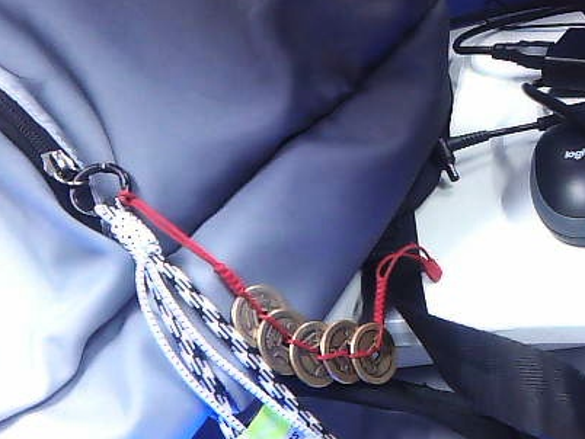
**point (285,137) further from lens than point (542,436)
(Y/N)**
Y

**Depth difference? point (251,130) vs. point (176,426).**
In this image, point (251,130) is behind point (176,426) by roughly 3.8 cm.

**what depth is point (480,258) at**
The depth of point (480,258) is 31.0 cm.

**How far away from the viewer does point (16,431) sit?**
Relative to the camera, point (16,431) sits at a depth of 25.2 cm.

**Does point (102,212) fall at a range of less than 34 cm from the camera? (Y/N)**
Y

